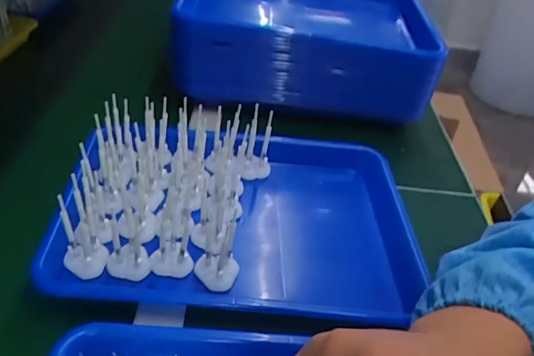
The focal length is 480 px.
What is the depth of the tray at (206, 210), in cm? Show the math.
Endpoints: (41, 242), (428, 277)
Real size ≈ 38.2 cm
Apparent size = √((428 − 41)² + (277 − 242)²) = 389 px
Distance = focal length × real size / apparent size = 480 × 38.2 / 389 = 47.1 cm
